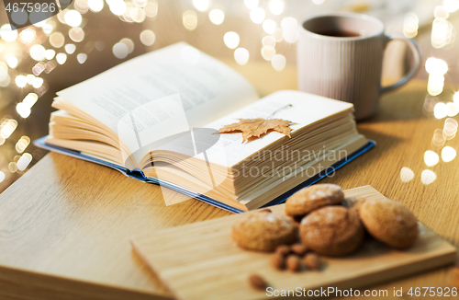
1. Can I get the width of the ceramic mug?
I'd put it at 124 millimeters.
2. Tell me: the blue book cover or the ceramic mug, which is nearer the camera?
It looks like the blue book cover is nearer.
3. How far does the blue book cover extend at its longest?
Around 323 millimeters, longest side.
